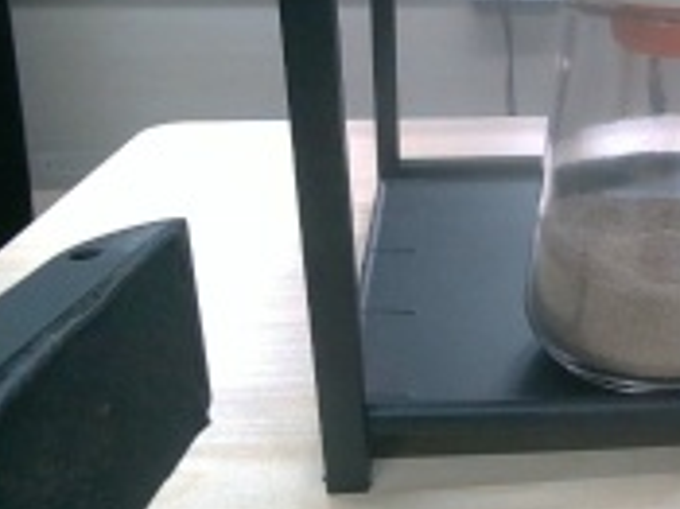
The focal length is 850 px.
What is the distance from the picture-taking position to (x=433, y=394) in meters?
0.253

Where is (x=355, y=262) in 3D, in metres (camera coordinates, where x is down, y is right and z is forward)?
(0.002, 0.005, 0.218)

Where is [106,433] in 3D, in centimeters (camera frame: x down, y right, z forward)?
(1.5, -2.0, 8.1)

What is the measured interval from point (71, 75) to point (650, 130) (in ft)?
5.390

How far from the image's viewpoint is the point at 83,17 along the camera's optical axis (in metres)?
1.683

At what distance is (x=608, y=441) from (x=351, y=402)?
0.250 ft

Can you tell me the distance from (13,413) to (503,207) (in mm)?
336

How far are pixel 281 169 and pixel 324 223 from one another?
327 mm

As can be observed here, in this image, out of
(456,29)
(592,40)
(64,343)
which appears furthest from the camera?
(456,29)

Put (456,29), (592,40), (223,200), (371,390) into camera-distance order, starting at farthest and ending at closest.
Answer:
(456,29) → (223,200) → (371,390) → (592,40)

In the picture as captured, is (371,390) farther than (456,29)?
No

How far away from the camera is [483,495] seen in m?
0.232

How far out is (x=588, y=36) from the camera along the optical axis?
0.218 metres

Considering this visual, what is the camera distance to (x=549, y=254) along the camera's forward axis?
0.809 feet

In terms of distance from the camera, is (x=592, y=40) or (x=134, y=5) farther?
(x=134, y=5)

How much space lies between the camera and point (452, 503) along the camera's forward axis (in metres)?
0.230

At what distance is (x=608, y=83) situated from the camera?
0.218 m

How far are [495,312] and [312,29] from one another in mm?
141

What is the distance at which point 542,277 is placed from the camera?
25.2 cm

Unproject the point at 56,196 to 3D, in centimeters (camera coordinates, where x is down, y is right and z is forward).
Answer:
(-11.9, -53.6, 179.7)

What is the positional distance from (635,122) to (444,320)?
10.5 centimetres

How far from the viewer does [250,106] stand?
5.645 ft

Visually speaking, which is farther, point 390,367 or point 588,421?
point 390,367
